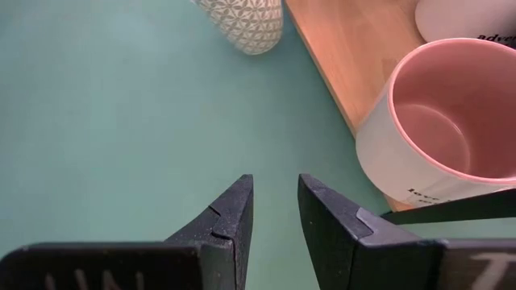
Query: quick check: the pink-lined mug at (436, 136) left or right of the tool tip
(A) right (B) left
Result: (A)
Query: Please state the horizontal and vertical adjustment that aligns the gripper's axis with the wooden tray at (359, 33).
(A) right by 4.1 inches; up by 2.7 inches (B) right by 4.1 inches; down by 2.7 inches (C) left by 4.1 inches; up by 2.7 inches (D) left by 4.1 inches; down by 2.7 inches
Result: (A)
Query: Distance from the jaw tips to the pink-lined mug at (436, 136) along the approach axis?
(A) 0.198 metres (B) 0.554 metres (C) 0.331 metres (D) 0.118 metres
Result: (D)
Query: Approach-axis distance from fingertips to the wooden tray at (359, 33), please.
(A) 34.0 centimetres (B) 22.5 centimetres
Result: (B)
